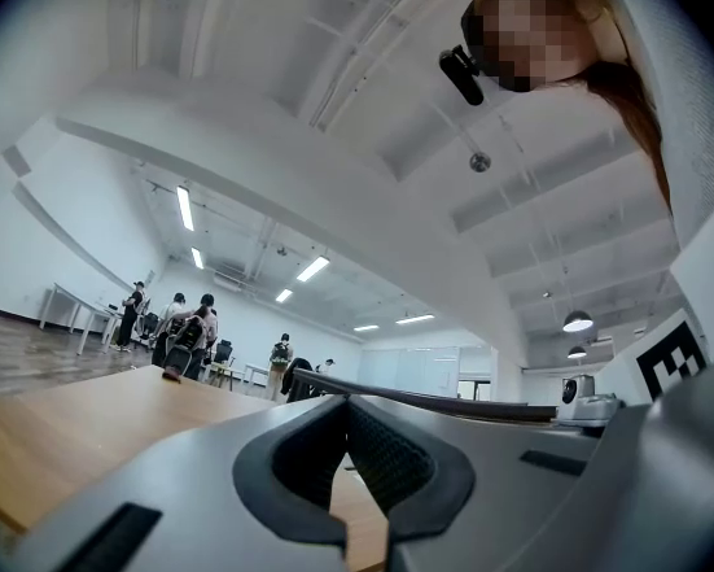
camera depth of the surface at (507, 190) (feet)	8
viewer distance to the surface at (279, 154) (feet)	6
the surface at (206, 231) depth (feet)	14
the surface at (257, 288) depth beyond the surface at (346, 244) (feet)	13
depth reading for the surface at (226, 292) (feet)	18
